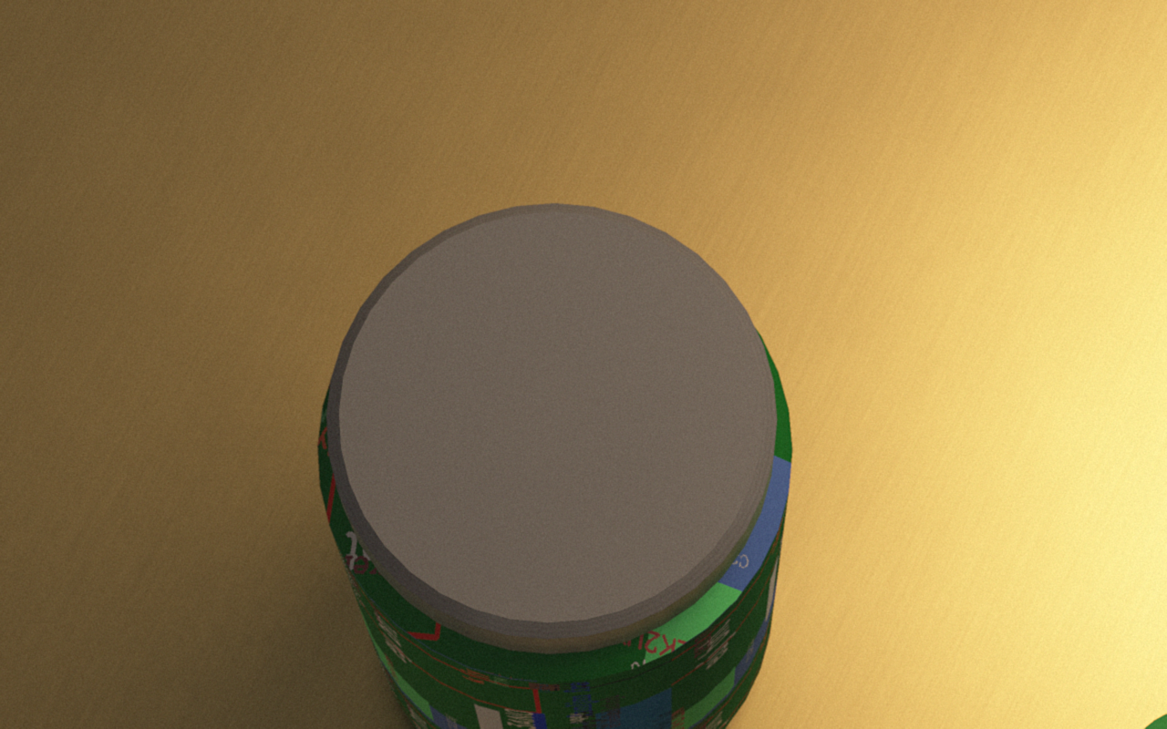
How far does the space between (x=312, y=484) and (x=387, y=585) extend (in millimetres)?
128

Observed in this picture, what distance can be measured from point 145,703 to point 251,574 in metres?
0.030

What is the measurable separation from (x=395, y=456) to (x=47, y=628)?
0.502 ft

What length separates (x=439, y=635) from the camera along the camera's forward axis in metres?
0.574

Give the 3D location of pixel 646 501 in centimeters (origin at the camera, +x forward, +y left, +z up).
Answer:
(56.1, -0.9, -2.0)

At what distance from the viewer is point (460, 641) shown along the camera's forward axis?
57.3 centimetres

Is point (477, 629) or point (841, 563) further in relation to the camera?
point (841, 563)

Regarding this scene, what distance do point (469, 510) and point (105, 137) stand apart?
0.611 ft

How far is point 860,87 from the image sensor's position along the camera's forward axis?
0.720 m

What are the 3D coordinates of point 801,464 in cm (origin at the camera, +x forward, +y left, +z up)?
(70.1, -4.0, -1.8)

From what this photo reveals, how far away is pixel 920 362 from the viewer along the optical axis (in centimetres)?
70.5

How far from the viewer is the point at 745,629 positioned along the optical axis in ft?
2.009

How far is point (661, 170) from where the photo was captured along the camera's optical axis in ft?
2.350

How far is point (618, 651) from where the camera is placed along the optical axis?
1.878ft

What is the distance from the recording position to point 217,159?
718 millimetres

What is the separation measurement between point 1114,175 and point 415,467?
201mm

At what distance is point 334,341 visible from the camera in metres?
0.709

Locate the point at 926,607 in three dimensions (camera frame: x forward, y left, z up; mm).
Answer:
(693, -61, -43)

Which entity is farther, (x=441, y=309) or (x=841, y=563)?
(x=841, y=563)

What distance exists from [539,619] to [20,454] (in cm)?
17.7
